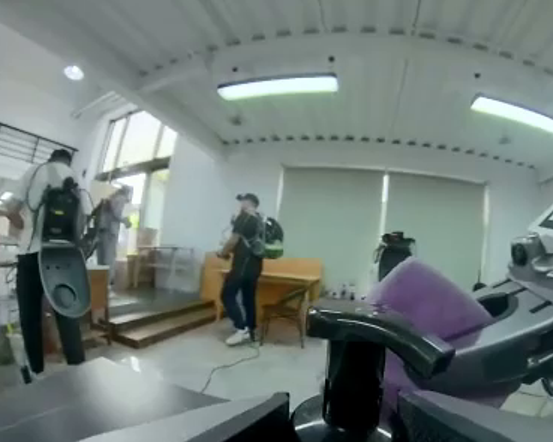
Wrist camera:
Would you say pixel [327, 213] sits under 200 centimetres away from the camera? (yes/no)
No.
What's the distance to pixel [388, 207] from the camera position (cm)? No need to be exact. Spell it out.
Three hundred forty-six centimetres.
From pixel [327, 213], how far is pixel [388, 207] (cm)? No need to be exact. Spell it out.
One hundred two centimetres.
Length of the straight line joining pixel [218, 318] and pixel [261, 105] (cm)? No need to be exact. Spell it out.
Two hundred ninety-four centimetres.
